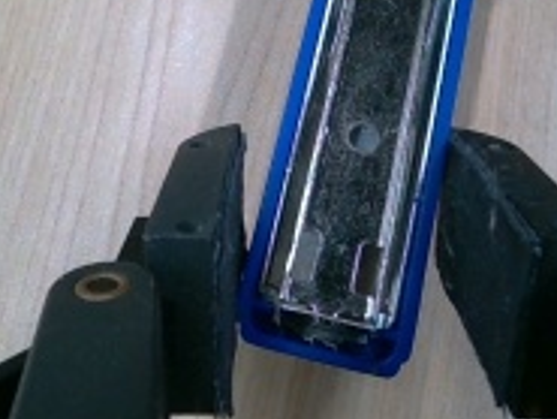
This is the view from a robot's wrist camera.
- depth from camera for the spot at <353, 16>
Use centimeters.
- roughly 10.4 cm
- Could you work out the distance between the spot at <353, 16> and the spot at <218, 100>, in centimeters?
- roughly 4.0 cm
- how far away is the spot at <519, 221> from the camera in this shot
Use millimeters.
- roughly 75 mm
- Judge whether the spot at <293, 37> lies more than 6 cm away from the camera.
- yes
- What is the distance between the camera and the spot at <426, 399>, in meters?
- roughly 0.123 m
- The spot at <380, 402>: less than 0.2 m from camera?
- yes
